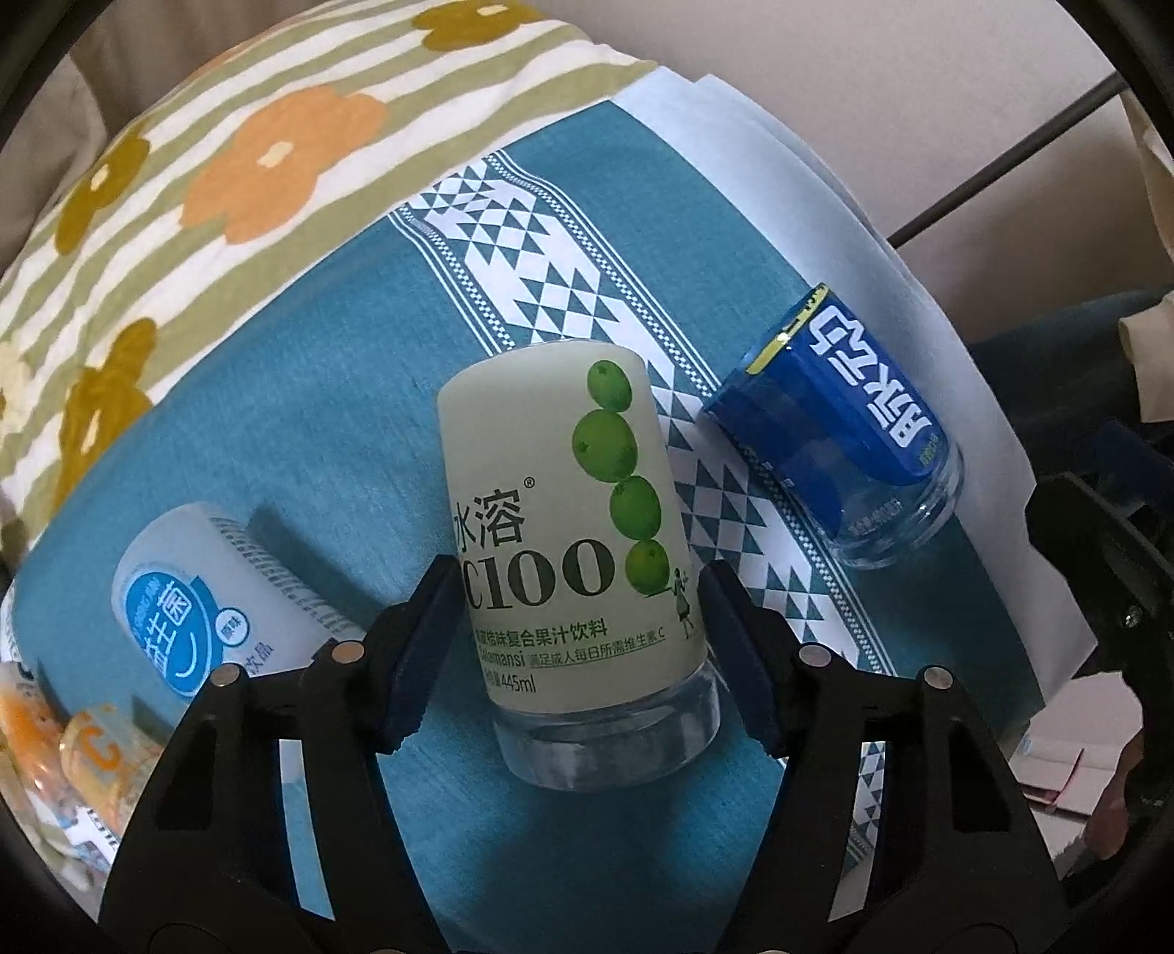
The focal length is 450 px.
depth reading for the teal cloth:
15.6cm
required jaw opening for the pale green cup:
5.5cm
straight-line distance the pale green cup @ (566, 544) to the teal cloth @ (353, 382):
11.4cm
